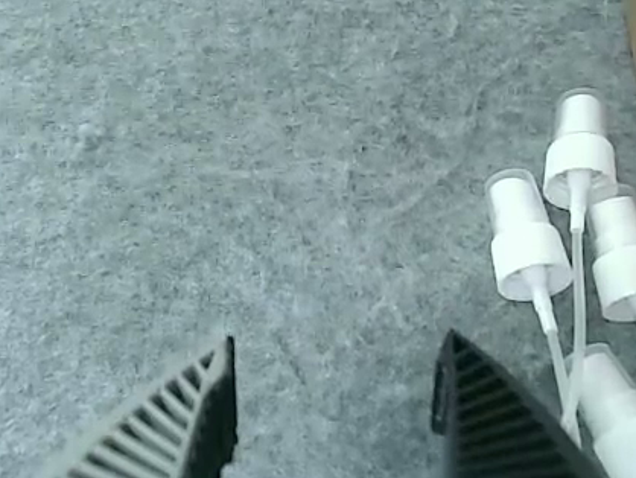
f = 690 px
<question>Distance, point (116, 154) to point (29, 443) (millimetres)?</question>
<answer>About 101 millimetres.</answer>
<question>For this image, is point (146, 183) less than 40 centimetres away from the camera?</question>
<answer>yes</answer>
